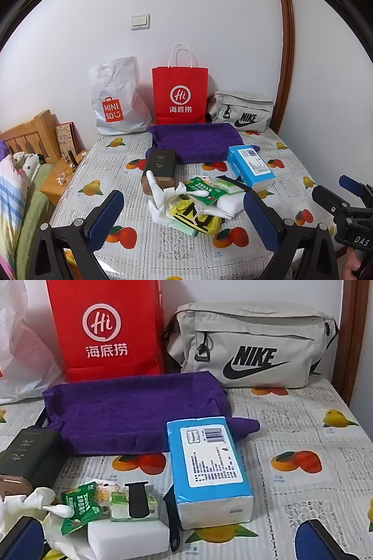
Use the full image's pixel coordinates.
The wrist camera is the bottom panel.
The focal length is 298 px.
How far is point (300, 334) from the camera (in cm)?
57.8
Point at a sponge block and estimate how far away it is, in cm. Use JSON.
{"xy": [128, 539], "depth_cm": 29.2}
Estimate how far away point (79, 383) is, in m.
0.626
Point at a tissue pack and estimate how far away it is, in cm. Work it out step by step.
Pixel: (207, 469)
Endpoints: (172, 476), (243, 468)
Size in the image = sqrt((243 - 172)^2 + (476 - 468)^2) = 71 px
Real size ≈ 8.9 cm
Distance = focal length * real size / size in the image = 298 * 8.9 / 71 = 37.4 cm
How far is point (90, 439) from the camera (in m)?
0.463
